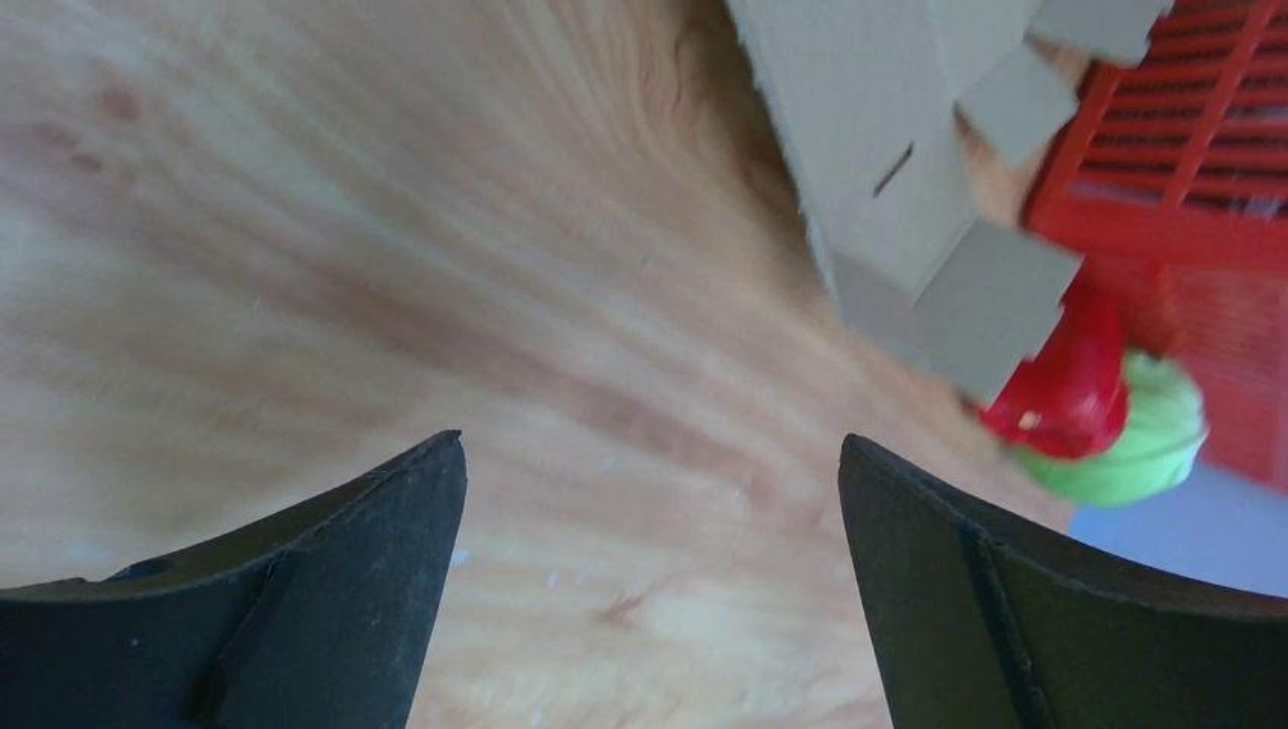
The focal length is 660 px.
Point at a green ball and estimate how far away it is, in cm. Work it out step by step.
Location: (1142, 467)
Edge pixels: (1064, 496), (1195, 383)
Span in pixels = sqrt((1195 - 1064)**2 + (496 - 383)**2) = 173 px
Real span ~ 9.3 cm
Distance from the camera = focal length * real span / span in pixels = 660 * 9.3 / 173 = 35.5 cm
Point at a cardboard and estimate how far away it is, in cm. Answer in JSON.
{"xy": [945, 284], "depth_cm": 29.1}
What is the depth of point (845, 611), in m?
0.347
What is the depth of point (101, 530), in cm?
12.8
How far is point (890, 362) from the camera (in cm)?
30.4
